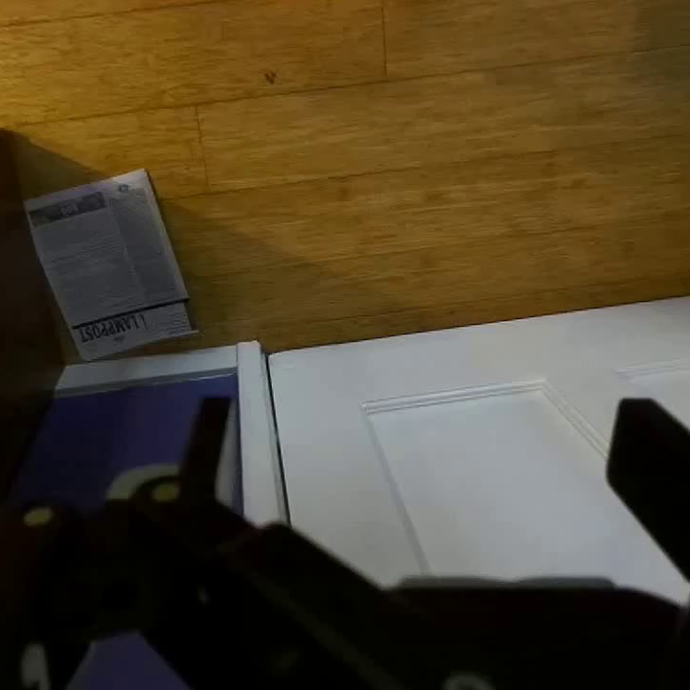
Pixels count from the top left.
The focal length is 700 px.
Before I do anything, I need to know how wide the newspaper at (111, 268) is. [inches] 8 in
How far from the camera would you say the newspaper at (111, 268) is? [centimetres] 113 cm
